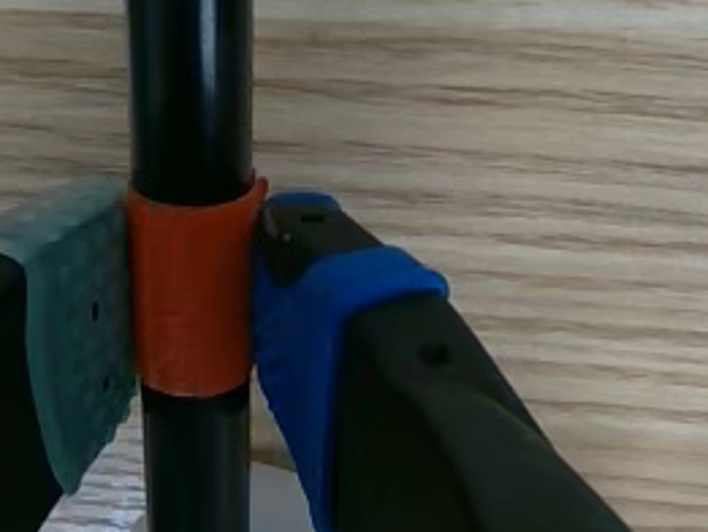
Please compare the spot at x=467, y=514 and the spot at x=644, y=272 and say which is nearer to the camera.
Answer: the spot at x=467, y=514
Of the spot at x=535, y=479 and the spot at x=600, y=166, which has the smaller depth?
Answer: the spot at x=535, y=479
Now find how far the spot at x=36, y=61 is from the spot at x=128, y=332. A rough figure will do.
Answer: ~35mm
